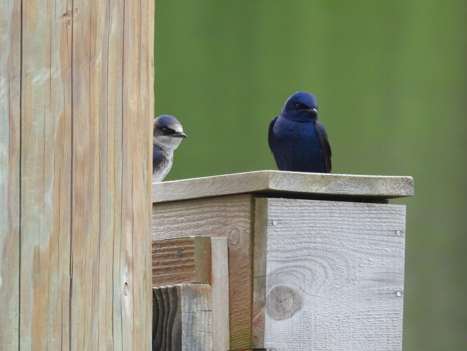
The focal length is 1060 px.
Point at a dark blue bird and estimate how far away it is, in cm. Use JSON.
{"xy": [300, 137], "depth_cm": 128.0}
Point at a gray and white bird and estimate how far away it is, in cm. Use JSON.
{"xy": [165, 145], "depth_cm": 142.0}
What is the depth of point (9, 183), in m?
0.711
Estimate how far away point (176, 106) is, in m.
1.472
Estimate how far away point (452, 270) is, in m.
1.439
